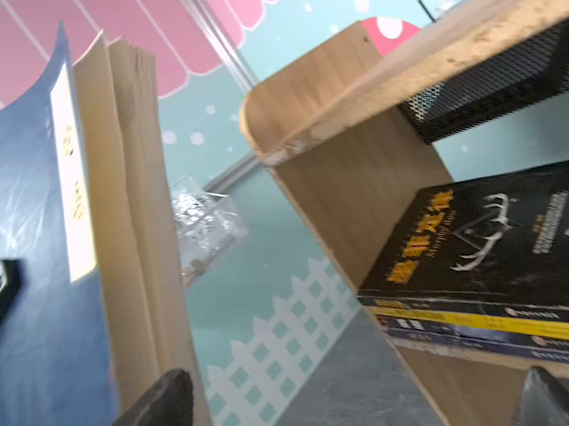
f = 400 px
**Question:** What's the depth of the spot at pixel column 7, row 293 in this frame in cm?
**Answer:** 23.9 centimeters or so.

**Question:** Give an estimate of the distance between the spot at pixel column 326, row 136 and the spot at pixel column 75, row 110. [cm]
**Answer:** I get 15.0 centimeters.

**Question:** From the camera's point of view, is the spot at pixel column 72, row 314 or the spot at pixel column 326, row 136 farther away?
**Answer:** The spot at pixel column 326, row 136, by depth.

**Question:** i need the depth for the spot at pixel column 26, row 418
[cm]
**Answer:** 22.4 centimeters from the camera.

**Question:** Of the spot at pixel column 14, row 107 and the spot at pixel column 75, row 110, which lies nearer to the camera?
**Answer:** The spot at pixel column 75, row 110, by the look of it.

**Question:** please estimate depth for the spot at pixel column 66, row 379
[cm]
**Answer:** Close to 20.3 centimeters.

